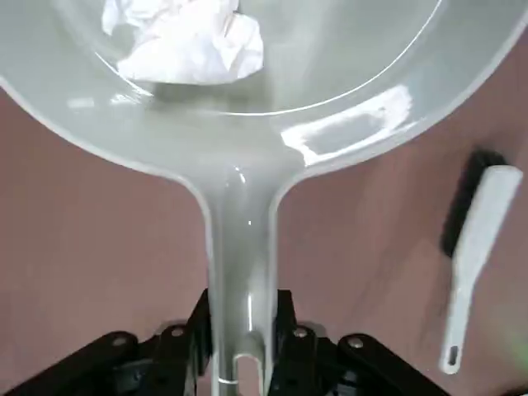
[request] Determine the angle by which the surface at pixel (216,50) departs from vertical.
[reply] 80 deg
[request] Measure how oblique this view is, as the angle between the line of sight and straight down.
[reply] 23 deg
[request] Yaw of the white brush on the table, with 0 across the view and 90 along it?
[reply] 88 deg
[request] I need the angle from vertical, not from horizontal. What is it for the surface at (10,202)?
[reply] 90 deg
